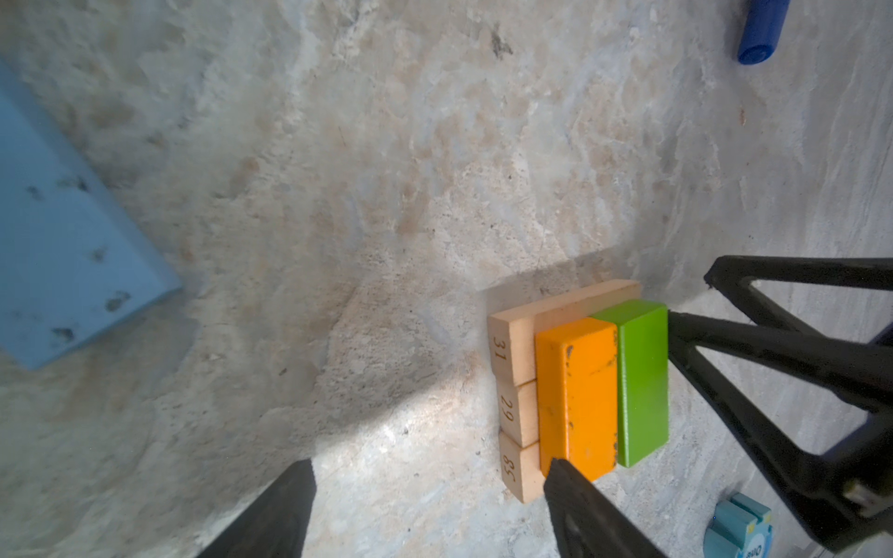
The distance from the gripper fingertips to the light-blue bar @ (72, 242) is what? Approx. 10.1 centimeters.
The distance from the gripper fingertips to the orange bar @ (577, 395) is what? Approx. 6.0 centimeters.
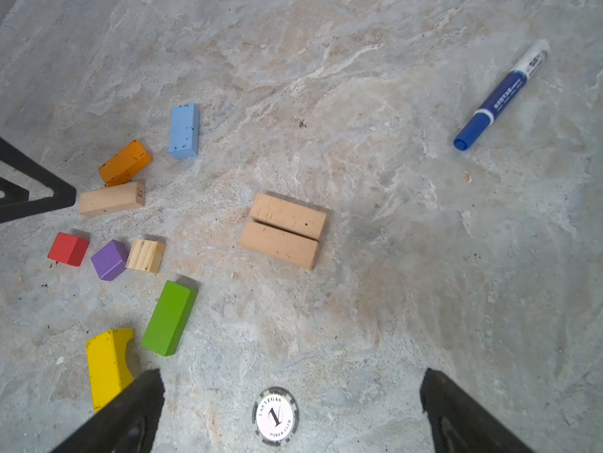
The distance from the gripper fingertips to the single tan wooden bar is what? Approx. 30.7 centimeters.
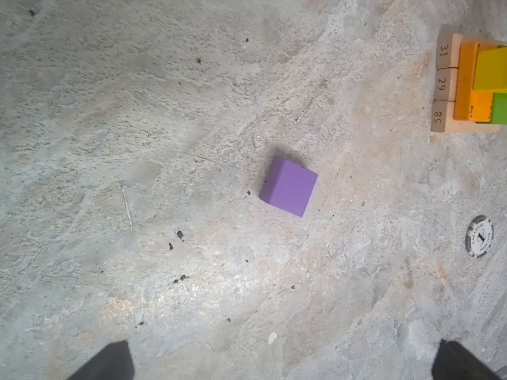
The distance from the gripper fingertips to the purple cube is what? Approx. 13.2 centimeters.
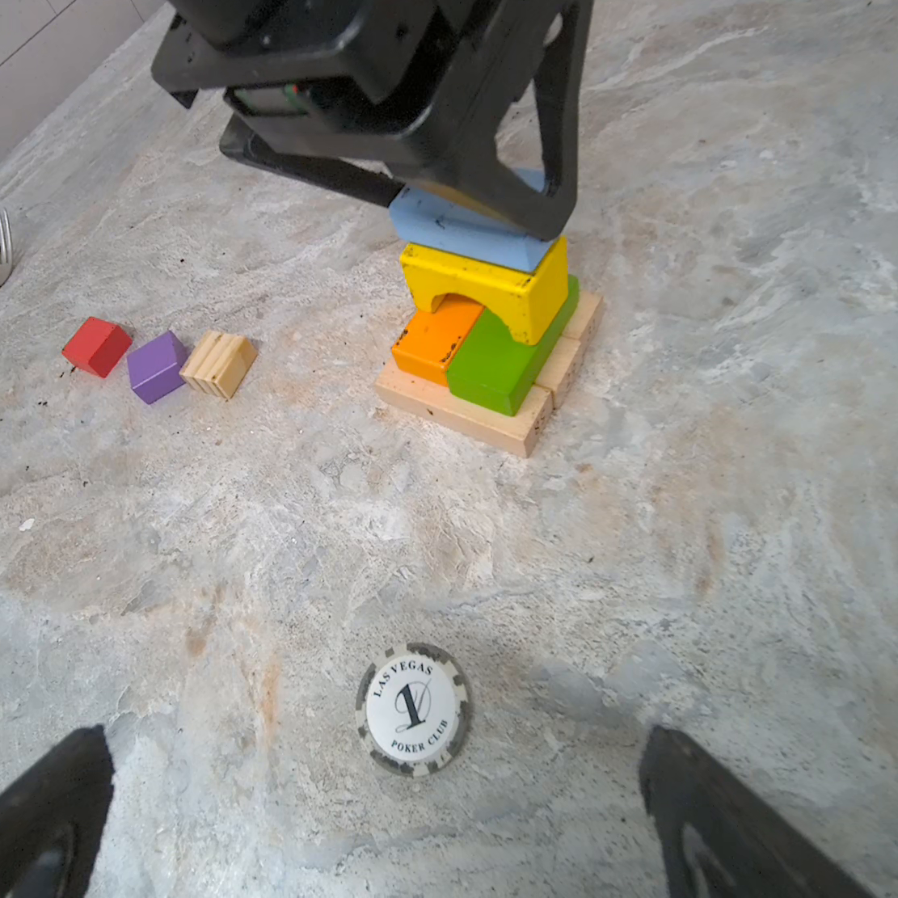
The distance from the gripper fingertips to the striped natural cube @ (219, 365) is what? Approx. 23.0 centimeters.
